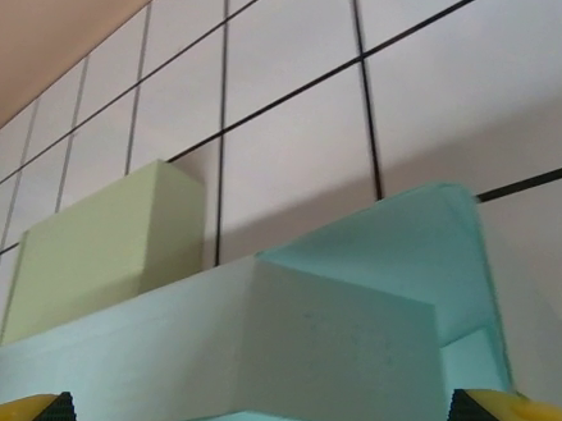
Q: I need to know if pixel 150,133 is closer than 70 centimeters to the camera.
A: yes
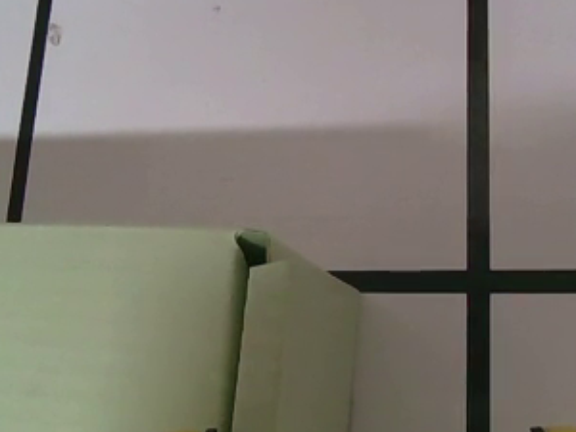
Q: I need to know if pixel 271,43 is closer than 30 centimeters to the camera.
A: yes
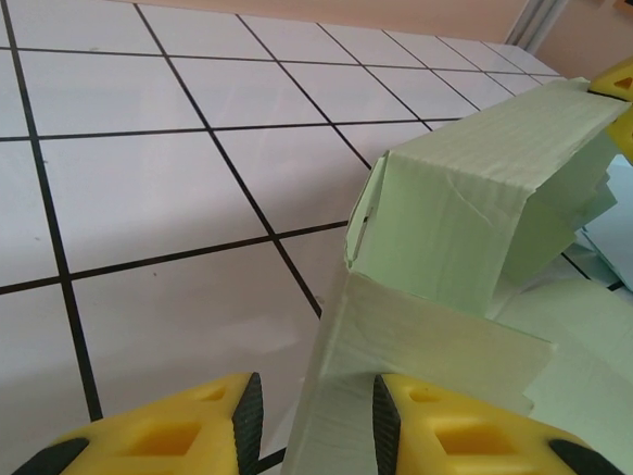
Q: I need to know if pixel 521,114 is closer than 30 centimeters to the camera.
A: yes
